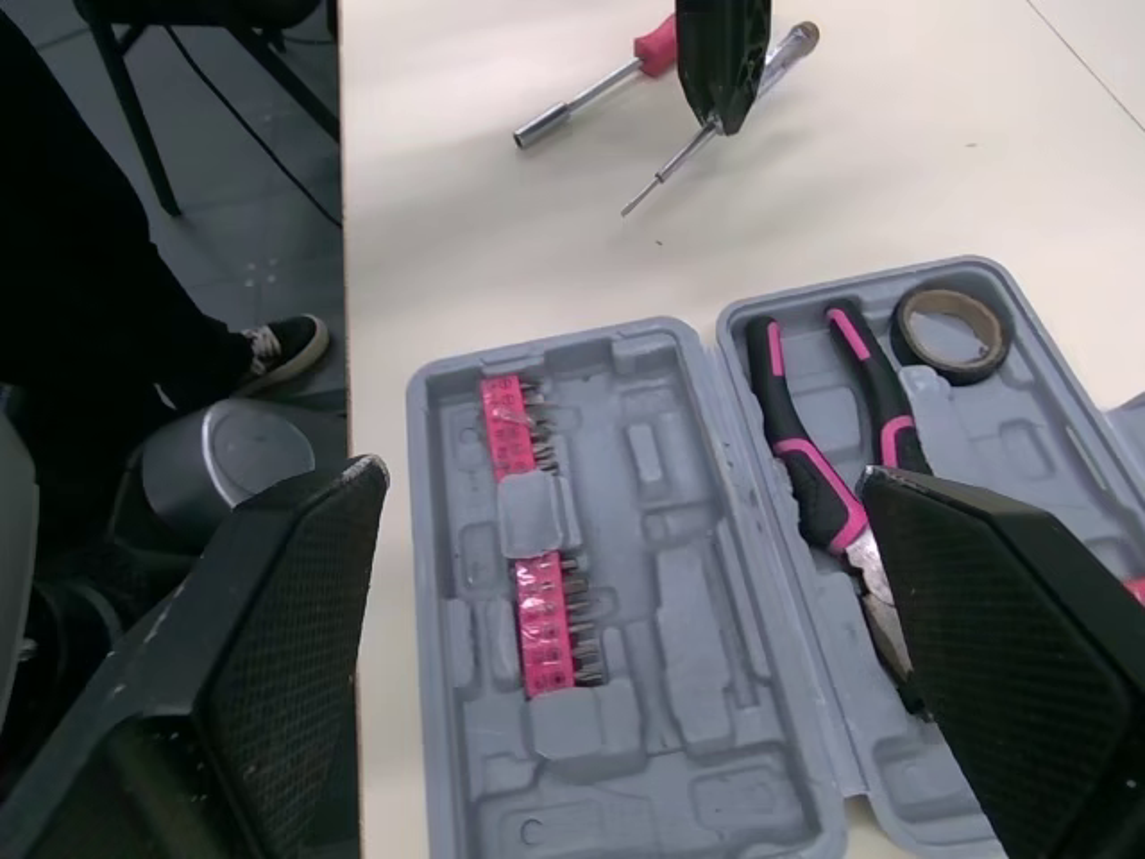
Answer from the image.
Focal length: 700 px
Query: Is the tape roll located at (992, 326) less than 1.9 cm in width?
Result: No.
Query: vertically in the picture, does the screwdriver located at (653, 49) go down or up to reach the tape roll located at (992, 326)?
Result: Down.
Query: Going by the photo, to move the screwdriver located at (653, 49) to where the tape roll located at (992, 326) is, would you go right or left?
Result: Right.
